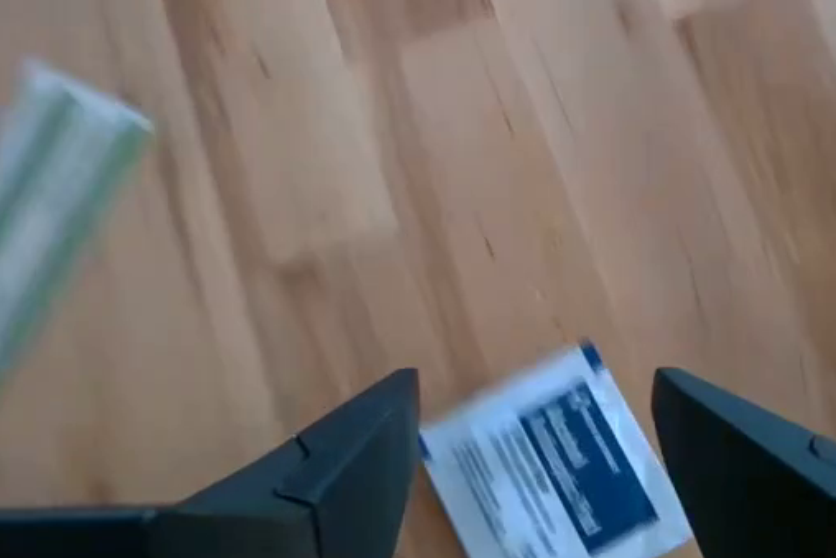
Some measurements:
What forward advance puts the fingertips level with the green-and-white strip located at [32, 216]? Answer in mm. Roughly is fine.
Answer: 45 mm
vertical distance from gripper axis to the green-and-white strip located at [32, 216] (tool frame)? Answer in mm. Roughly is fine.
Answer: up: 26 mm
Left or right of the gripper: the green-and-white strip located at [32, 216]?
Answer: left
